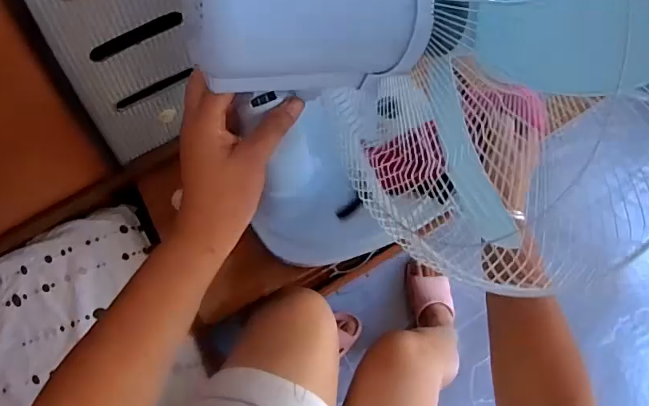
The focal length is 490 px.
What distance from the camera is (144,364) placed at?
0.320 m

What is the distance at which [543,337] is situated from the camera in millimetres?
381

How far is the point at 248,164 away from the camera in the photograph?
13.37 inches

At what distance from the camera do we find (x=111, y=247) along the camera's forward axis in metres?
0.621

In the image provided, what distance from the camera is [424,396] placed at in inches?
23.80

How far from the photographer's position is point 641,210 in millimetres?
1325

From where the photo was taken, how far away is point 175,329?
0.340 meters

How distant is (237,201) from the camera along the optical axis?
33.9 cm

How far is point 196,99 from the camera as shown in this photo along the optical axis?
334mm
